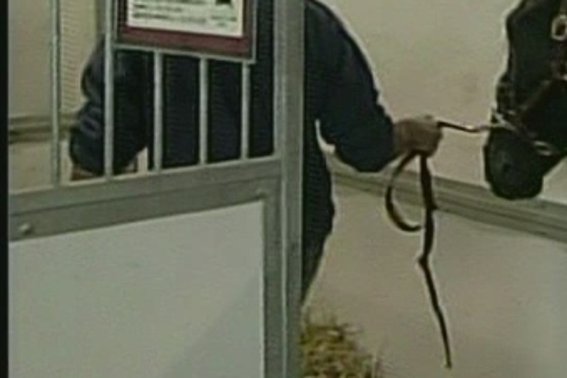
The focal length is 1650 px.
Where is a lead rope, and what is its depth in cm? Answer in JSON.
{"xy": [425, 226], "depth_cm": 375.3}
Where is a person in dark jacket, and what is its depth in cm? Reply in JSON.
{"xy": [325, 104], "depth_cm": 365.1}
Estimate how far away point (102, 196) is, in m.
3.355
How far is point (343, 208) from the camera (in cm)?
367.0
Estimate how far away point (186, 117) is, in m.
3.518
